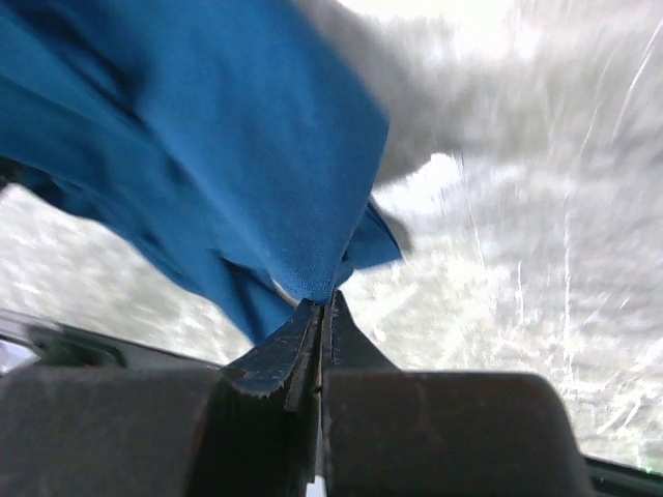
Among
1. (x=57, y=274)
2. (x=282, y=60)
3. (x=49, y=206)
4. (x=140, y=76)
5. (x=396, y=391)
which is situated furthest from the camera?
(x=57, y=274)

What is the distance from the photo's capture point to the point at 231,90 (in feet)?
0.667

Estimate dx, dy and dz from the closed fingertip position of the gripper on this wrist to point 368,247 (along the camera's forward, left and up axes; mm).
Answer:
(95, -22, 18)

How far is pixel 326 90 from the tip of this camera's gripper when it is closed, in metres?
0.097

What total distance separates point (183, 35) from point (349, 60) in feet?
0.295

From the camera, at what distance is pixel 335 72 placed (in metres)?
0.188

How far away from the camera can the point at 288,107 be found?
189 millimetres

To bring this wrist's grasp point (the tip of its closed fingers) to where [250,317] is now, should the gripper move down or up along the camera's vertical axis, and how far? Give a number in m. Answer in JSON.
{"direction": "down", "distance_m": 0.033}

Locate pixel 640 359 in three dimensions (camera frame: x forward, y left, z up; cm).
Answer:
(21.3, -15.9, -6.0)

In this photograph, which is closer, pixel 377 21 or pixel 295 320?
pixel 295 320

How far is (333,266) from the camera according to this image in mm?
140

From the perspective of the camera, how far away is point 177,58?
218 mm

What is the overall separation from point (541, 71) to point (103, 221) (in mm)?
313

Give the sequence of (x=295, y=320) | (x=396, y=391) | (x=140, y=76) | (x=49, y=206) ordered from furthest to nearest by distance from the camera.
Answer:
(x=49, y=206)
(x=140, y=76)
(x=295, y=320)
(x=396, y=391)

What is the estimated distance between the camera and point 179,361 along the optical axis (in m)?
0.425

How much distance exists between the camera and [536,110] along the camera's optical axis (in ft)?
0.589

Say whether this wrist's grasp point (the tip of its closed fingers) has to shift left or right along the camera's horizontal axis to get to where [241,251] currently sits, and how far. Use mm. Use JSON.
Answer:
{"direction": "left", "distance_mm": 62}

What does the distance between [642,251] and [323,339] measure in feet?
0.562

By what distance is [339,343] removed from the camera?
0.307 ft

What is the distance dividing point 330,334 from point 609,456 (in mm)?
251

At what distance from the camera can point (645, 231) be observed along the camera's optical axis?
0.601 ft

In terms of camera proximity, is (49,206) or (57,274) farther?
(57,274)

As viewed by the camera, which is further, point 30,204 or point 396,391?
point 30,204

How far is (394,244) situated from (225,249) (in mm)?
122

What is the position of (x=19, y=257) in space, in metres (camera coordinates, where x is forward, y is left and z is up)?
(0.479, 0.381, -0.013)

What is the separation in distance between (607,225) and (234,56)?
197 mm

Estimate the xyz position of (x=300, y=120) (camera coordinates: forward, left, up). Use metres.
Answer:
(0.186, 0.018, 0.057)
